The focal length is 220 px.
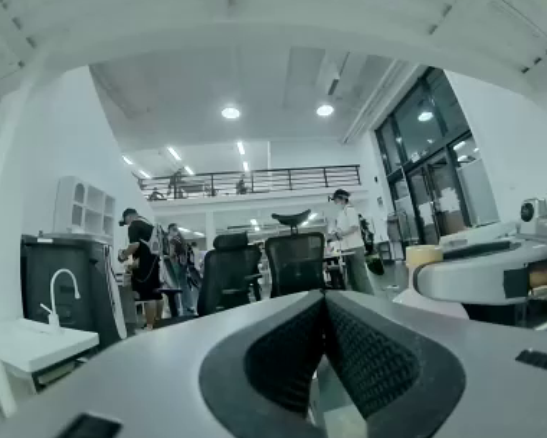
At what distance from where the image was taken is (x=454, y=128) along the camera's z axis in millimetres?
3131

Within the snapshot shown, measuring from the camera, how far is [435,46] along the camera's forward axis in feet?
3.932

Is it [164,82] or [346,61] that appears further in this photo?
[164,82]

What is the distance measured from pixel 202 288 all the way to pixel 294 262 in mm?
782

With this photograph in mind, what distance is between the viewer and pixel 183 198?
670.0cm

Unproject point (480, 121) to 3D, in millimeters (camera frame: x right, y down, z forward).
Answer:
(3276, -1520, 2287)

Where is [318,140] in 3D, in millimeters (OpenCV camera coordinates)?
(1557, -2793, 7264)

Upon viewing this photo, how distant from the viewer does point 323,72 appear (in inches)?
179.56

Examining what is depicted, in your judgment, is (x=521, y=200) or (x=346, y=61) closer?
(x=521, y=200)

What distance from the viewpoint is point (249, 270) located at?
67.52 inches

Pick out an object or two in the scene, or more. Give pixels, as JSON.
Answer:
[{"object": "faucet", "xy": [52, 310]}]

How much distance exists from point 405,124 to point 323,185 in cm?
310.9

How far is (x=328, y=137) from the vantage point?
7.250m

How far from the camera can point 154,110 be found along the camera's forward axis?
19.294ft

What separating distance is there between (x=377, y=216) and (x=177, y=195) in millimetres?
6306

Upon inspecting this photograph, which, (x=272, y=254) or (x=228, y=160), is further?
(x=228, y=160)

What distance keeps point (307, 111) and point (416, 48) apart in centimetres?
528.4

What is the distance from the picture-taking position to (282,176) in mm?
7016
